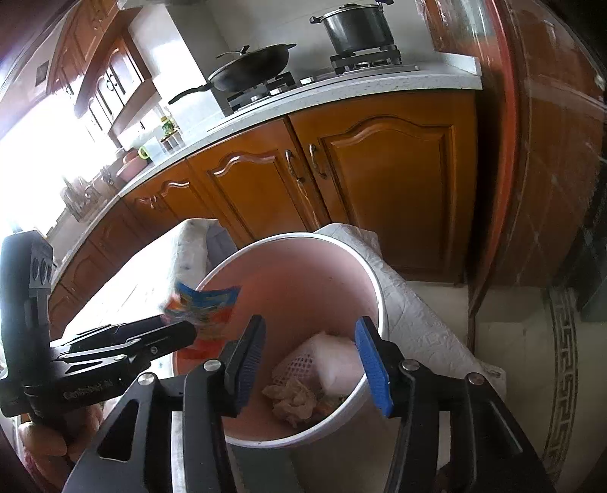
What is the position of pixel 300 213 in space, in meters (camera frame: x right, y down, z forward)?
(-0.023, -0.153, 0.754)

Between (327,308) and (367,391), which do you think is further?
(327,308)

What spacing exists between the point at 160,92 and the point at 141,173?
785 mm

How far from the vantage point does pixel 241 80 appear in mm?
621

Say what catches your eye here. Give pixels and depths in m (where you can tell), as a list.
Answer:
- steel pot (356, 27)
- pale countertop (341, 91): 0.389 m
- black pan (254, 64): 0.564 m
- crumpled beige tissue (292, 398): 0.249 m
- bin (303, 273): 0.269 m

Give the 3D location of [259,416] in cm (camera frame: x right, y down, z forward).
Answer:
(-5.5, 18.0, 22.1)

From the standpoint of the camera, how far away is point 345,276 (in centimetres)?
23.8

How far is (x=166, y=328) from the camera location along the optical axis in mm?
130

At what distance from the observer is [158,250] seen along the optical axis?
1.291ft

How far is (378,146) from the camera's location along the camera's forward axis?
0.487 metres

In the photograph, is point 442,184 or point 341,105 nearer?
point 341,105

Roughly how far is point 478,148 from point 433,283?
56.6cm

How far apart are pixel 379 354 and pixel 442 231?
0.653m

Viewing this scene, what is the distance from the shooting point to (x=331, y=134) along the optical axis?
1.656ft

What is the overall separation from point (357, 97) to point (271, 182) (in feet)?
1.227

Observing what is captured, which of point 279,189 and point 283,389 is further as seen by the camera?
point 279,189

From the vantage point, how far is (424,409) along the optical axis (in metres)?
0.056

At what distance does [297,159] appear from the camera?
0.591 metres
